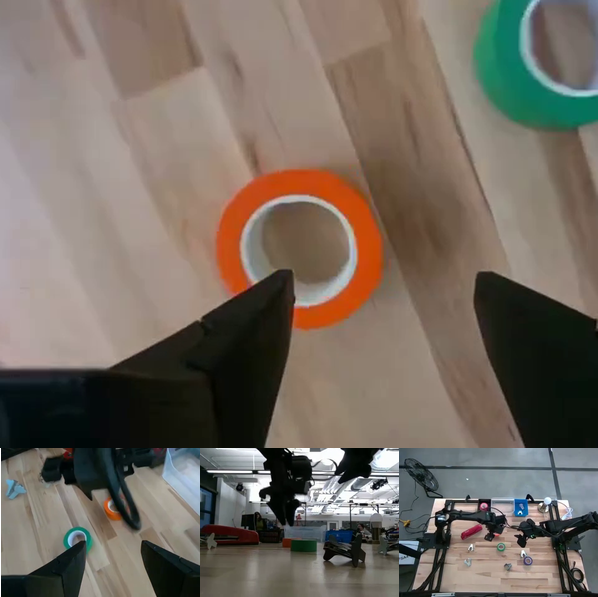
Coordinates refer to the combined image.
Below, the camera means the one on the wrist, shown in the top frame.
left or right for the orange tape roll at pixel [299, 247]
Tell me briefly. -> Left, no doubt.
How much approach distance remains between the fingertips and the orange tape roll at pixel [299, 247]? Tell me briefly. -> 6.5 cm ahead.
